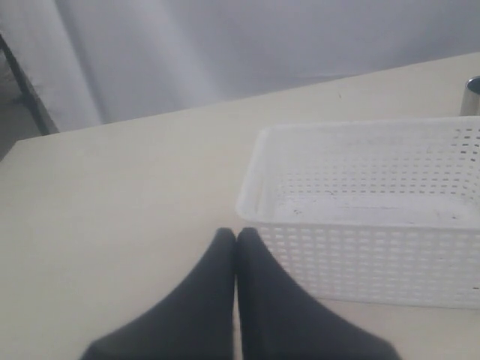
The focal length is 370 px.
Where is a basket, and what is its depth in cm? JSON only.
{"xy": [365, 208], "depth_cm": 38.9}
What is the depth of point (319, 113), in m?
0.611
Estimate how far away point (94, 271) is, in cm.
38.1
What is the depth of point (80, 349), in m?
0.308
